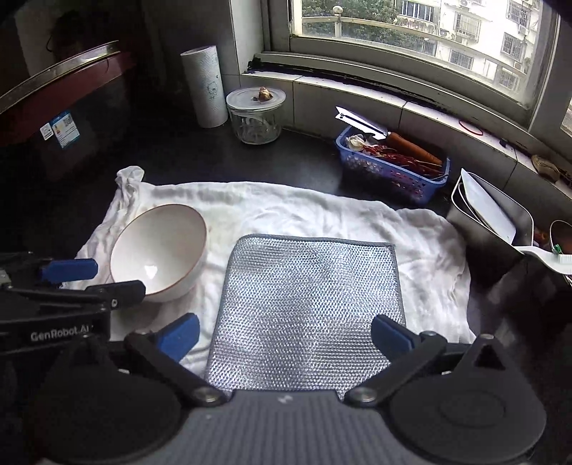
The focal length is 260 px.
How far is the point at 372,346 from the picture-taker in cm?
23.4

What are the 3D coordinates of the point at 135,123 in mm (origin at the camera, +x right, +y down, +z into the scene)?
(-335, -288, 479)

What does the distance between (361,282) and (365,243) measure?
5.3cm

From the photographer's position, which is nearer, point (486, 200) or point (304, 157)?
point (486, 200)

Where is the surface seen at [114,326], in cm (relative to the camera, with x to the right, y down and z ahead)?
(-20.1, 8.7, 25.8)

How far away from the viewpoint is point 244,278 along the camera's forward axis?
0.290 metres

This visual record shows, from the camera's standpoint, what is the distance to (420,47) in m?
0.320

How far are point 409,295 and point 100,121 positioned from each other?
1.960 feet

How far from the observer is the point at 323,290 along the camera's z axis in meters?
0.273

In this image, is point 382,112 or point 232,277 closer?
point 232,277

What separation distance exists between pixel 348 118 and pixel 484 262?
0.294 meters

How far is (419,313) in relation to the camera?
0.822 ft

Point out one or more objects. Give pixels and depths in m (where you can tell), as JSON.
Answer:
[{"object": "silver mesh scrubbing cloth", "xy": [304, 311]}, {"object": "metal container", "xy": [493, 222], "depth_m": 0.261}]

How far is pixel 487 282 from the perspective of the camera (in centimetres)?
26.8

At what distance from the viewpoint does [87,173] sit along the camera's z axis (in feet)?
1.392

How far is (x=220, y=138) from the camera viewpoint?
47.8cm

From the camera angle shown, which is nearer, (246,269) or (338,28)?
(246,269)

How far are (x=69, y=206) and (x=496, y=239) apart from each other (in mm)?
694
